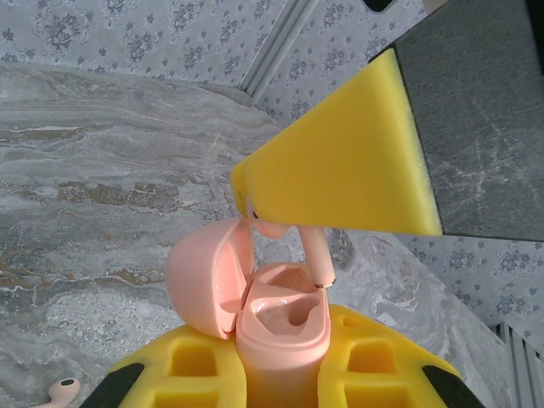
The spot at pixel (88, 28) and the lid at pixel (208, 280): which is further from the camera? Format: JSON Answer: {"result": "spot at pixel (88, 28)"}
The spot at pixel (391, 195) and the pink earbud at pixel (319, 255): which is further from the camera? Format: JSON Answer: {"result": "pink earbud at pixel (319, 255)"}
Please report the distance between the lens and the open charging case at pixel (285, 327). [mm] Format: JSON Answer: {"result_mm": 77}
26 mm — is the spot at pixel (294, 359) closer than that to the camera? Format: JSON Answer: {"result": false}
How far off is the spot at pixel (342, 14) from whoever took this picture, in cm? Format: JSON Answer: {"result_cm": 67.3}
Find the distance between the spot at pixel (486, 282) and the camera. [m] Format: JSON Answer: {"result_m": 0.638}
